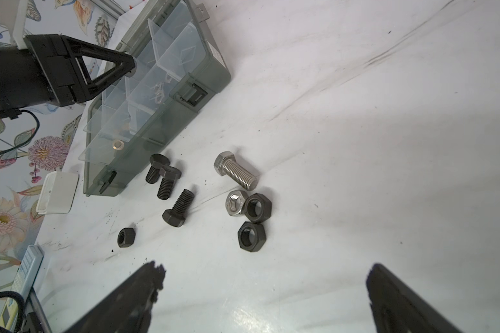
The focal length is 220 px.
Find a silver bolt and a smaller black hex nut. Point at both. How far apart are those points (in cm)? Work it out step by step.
Silver bolt: at (226, 166), depth ≈ 23.2 cm
Smaller black hex nut: at (127, 233), depth ≈ 31.6 cm
Difference in the image plane ≈ 18.4 cm
Depth difference = 31.6 − 23.2 = 8.4 cm
Straight-line distance = √(difference in the image plane² + depth difference²) = √(18.4² + 8.4²) = 20.2 cm
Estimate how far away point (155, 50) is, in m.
0.318
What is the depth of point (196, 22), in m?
0.286
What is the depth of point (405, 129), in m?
0.164
